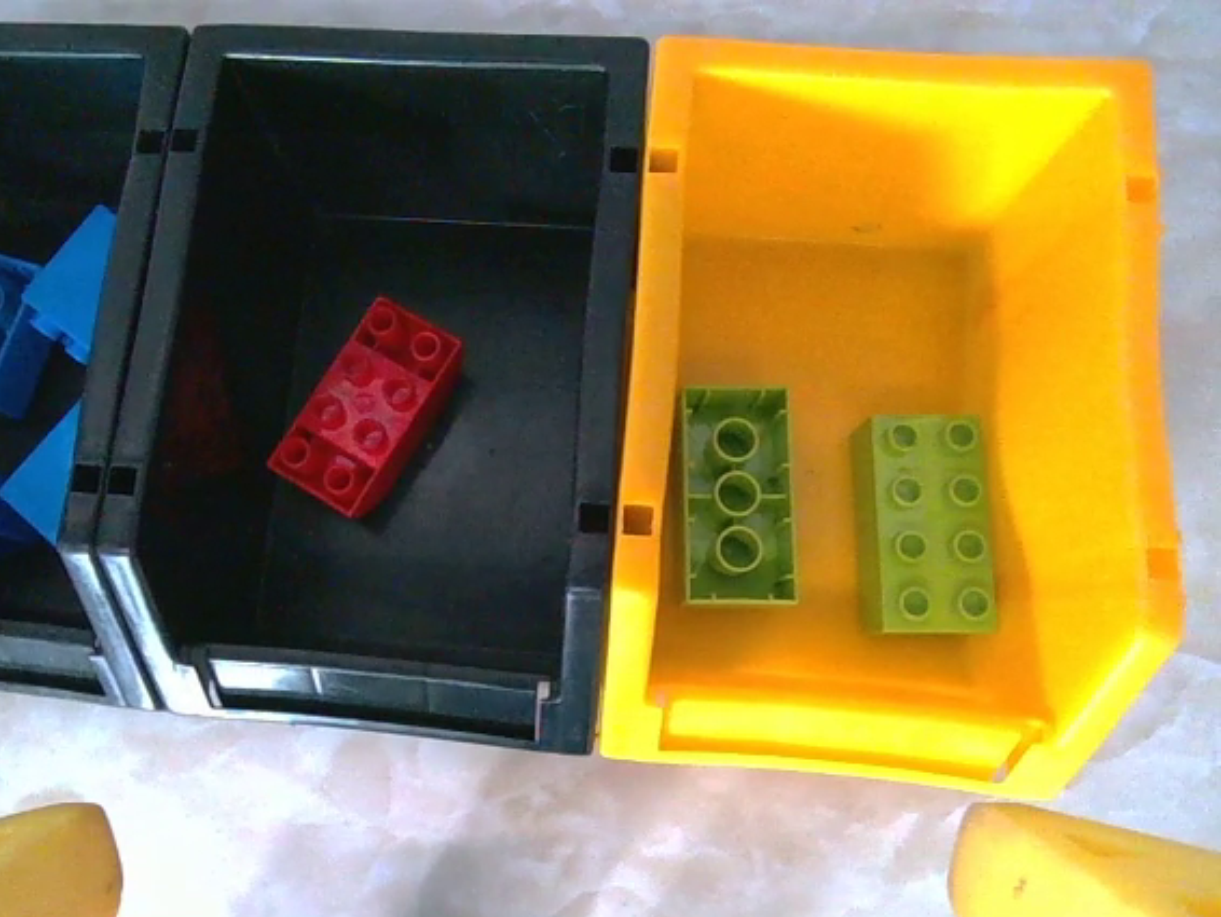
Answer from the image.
- Determine the physical width of the red studded plastic brick located at column 380, row 398. No need to be exact.
- 35 millimetres
- What's the end-to-end length of the yellow bin located at column 883, row 231? No need to be exact.
- 180 millimetres
- how far apart the red studded plastic brick located at column 380, row 398 and the yellow bin located at column 883, row 231
No need to be exact.
- 167 millimetres
- How wide does the yellow bin located at column 883, row 231 measure? No need to be exact.
- 119 millimetres
